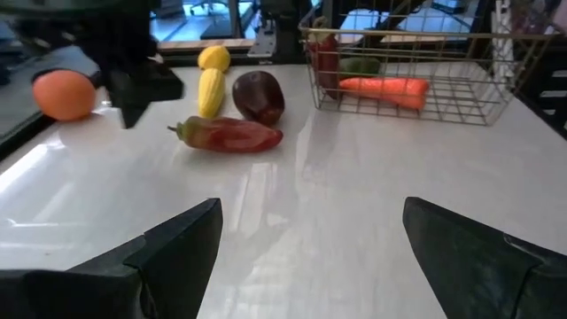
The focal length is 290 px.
Query: Which side of the carrot, right or left from the camera's view, can a gripper come in from sideways with no risk of bumping the dark red pepper near (x=221, y=134)?
Result: Right.
Query: To decrease the gap between the carrot and the dark red pepper near (x=221, y=134) by moving only the carrot, do I sweep it left or right in the image?
Result: Left.
